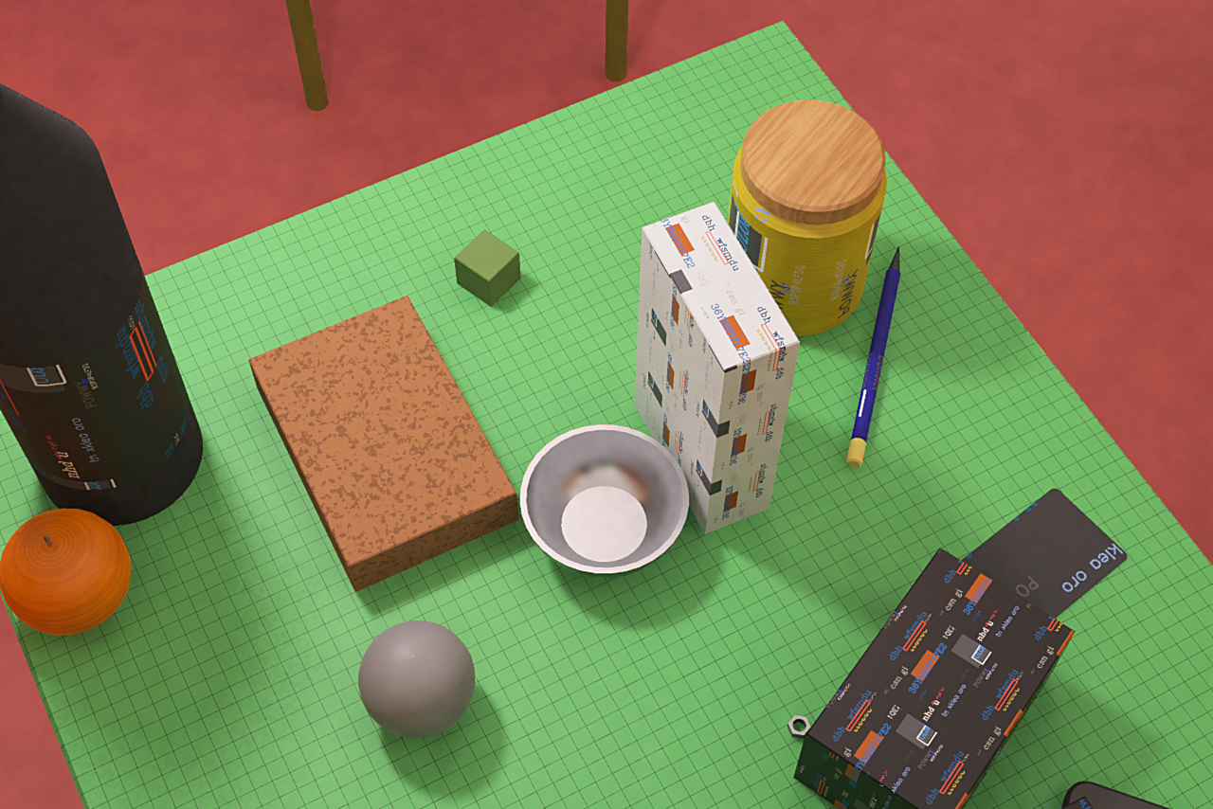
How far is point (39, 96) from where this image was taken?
88.01 inches

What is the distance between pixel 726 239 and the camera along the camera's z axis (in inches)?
32.92

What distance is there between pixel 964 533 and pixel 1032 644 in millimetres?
108

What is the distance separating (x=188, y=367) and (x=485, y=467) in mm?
191

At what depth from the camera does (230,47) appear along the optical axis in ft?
7.482

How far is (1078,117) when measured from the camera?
223.1 centimetres

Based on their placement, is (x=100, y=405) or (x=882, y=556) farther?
(x=882, y=556)

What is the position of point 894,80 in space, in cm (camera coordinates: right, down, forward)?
(36.7, -41.4, 226.1)

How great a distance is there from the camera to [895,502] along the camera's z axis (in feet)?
3.108

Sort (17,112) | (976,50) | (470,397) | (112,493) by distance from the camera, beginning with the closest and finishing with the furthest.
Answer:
1. (17,112)
2. (112,493)
3. (470,397)
4. (976,50)

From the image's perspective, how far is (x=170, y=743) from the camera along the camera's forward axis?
0.874 metres

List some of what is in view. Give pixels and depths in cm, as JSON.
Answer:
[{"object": "jar", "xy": [809, 208], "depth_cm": 90.4}, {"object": "card", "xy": [1048, 554], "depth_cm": 93.1}]

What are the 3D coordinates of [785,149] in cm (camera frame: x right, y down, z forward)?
(9.3, -13.3, 92.3)

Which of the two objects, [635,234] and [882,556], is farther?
[635,234]

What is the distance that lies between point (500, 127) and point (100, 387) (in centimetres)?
142.8

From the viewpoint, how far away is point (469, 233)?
1038 millimetres

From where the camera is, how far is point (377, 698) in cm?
83.9

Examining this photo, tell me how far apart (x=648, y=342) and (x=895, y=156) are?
4.474ft
